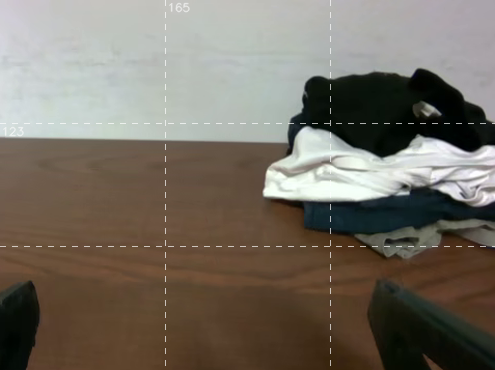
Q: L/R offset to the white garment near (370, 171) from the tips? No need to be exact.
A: 7 inches right
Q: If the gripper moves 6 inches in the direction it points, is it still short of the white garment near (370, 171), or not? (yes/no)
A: yes
